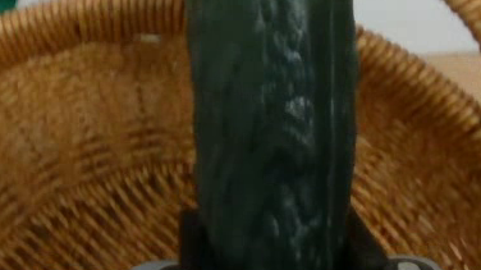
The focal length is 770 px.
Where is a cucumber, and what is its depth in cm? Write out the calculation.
Position in the image: (269, 88)
Endpoints: (194, 105), (355, 94)
Apparent span = √((355 - 194)² + (105 - 94)²) = 161 px
Actual span ≈ 3.1 cm
Distance from the camera = focal length · actual span / apparent span = 770 · 3.1 / 161 = 14.8 cm
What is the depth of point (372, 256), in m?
0.157
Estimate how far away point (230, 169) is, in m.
0.152
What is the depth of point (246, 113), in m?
0.146
